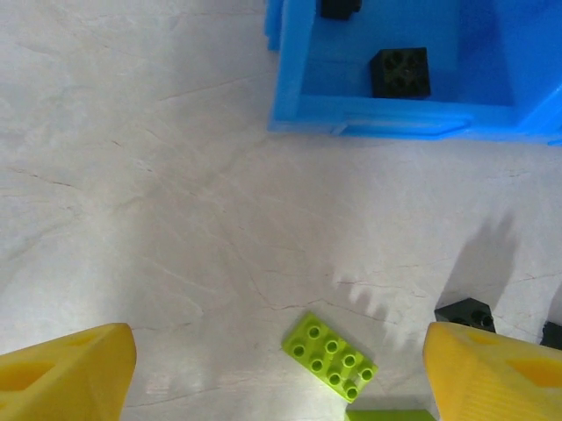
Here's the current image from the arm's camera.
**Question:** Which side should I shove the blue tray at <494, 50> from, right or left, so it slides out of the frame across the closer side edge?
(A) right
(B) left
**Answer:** (B) left

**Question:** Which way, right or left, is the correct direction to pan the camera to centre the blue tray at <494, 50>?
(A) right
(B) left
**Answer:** (A) right

